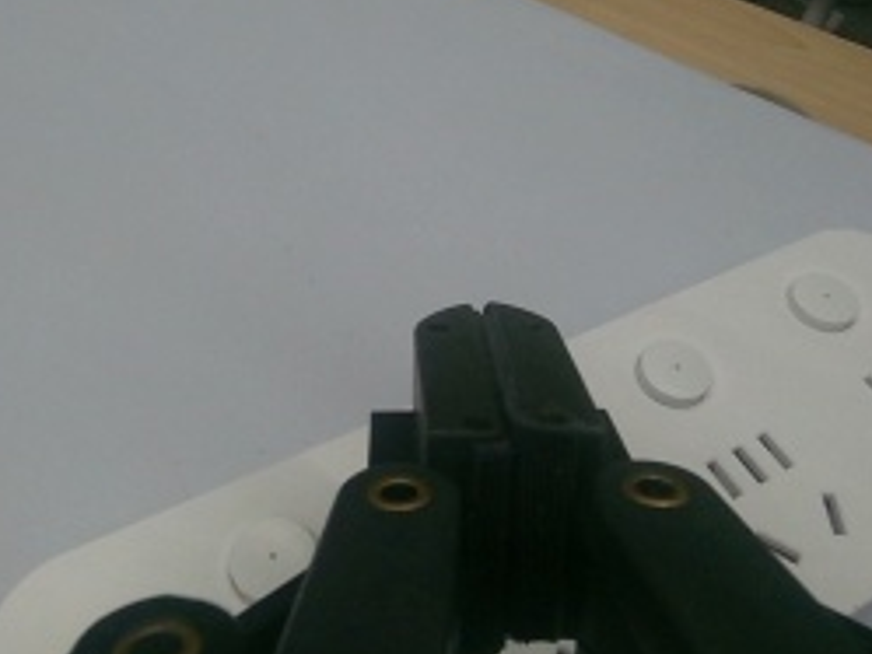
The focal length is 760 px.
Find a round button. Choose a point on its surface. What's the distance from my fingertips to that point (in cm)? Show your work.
Where the fingertips would meet: pixel (454, 365), depth ≈ 11.2 cm
Round button: pixel (677, 379), depth ≈ 14.6 cm
Forward = object depth − fingertip depth = 14.6 − 11.2 = 3.4 cm
Right of the fingertips ≈ 4.6 cm
Down from the fingertips ≈ 0.5 cm
Total distance = √(forward² + right² + down²) = √(3.4² + 4.6² + 0.5²) = 5.7 cm
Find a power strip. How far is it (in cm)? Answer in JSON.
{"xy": [821, 382], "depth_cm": 15.0}
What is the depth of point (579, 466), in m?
0.075
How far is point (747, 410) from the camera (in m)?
0.145
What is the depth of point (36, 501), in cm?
16.0
